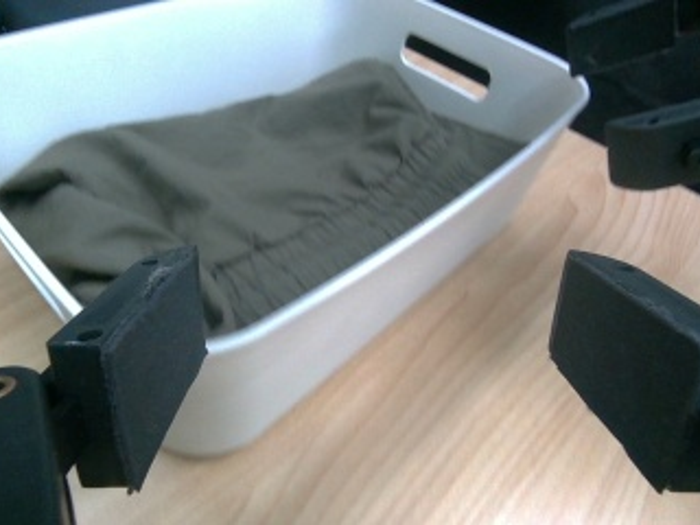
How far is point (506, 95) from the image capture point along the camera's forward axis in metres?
0.292

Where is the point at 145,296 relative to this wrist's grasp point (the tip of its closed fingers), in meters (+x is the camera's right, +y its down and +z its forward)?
(-0.039, -0.002, -0.039)

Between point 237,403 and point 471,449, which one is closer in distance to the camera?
point 237,403

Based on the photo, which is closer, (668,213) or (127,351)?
(127,351)

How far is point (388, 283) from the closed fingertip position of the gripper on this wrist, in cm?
6.3

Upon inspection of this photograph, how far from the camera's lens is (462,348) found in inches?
9.63

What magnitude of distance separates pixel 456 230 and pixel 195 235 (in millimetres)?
110

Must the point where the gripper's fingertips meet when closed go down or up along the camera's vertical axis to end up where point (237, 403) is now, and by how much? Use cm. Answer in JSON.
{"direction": "down", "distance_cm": 3.8}

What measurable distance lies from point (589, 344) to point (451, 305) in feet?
0.572

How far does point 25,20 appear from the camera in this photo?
771mm

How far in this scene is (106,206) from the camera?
180 millimetres

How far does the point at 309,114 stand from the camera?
308 millimetres

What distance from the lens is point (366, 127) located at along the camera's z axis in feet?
0.983

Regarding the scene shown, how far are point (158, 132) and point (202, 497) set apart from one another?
199mm

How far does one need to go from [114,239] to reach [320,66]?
0.242m

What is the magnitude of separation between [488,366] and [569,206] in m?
0.160

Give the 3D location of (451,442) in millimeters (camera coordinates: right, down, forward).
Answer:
(45, 80, 210)

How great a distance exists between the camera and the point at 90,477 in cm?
6.9

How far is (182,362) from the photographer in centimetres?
8.7

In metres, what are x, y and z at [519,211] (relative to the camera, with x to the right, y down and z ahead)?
(0.115, -0.035, 0.327)

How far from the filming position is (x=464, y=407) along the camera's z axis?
22.3cm

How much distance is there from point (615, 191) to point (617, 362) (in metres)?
0.323

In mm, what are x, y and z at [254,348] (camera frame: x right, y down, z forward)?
(-26, 23, 128)

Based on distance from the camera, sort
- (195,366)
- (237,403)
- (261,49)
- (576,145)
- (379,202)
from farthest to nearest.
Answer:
(576,145)
(261,49)
(379,202)
(237,403)
(195,366)

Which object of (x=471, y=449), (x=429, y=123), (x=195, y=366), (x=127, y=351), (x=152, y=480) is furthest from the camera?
(x=429, y=123)

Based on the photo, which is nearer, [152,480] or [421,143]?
[152,480]

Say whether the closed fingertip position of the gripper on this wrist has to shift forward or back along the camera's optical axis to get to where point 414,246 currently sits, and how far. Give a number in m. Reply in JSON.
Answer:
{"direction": "forward", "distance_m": 0.048}
